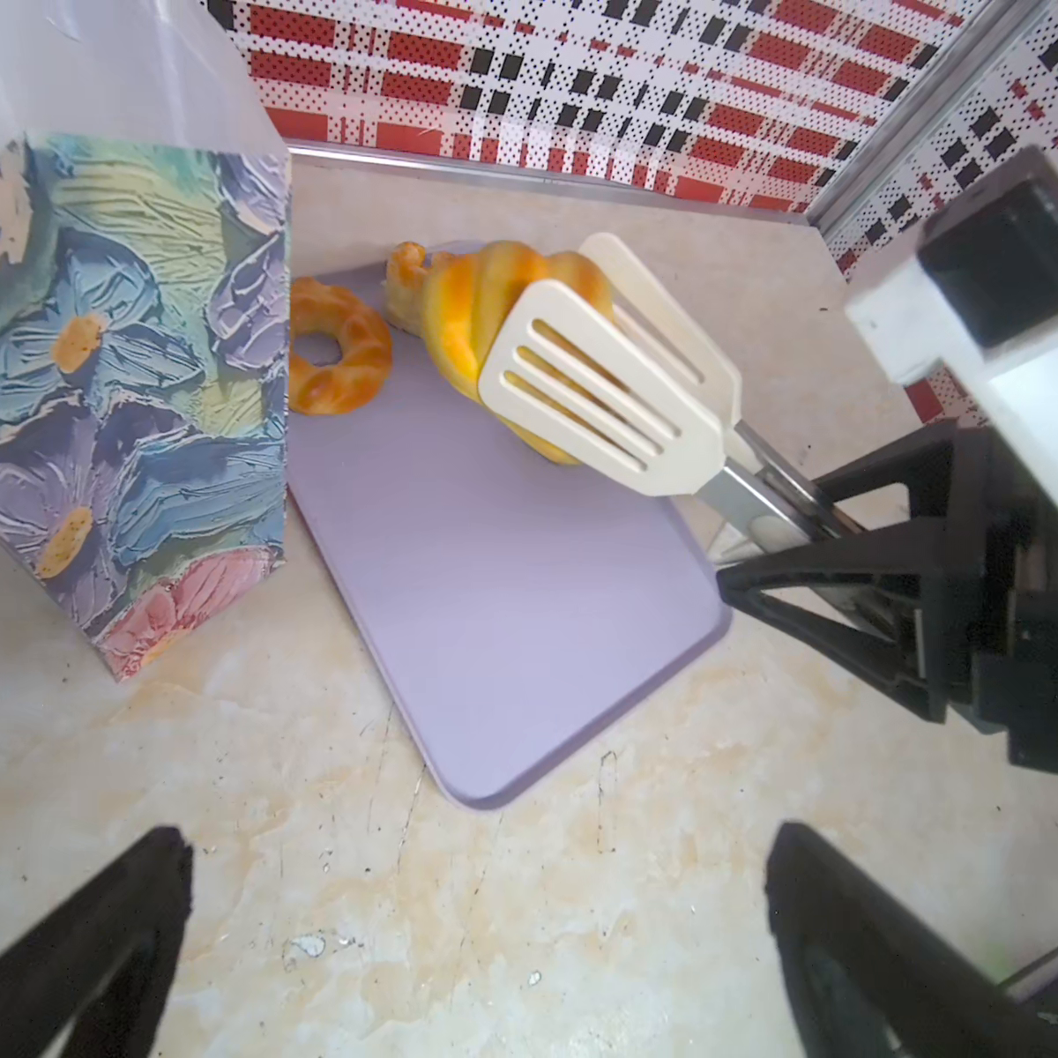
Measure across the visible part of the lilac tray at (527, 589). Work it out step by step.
Physical size ≈ 27.0 cm
Edge pixels: (368, 405), (613, 720)
Size in the image = sqrt((613 - 368)^2 + (720 - 405)^2) = 399 px
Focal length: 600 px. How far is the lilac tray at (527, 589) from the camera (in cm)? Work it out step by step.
Depth = focal length * physical size / size in the image = 600 * 27.0 / 399 = 40.6 cm
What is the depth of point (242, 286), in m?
0.171
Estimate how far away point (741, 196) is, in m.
0.747
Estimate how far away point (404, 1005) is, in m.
0.309
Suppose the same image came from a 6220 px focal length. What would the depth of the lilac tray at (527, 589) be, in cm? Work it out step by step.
Depth = focal length * physical size / size in the image = 6220 * 27.0 / 399 = 420.9 cm
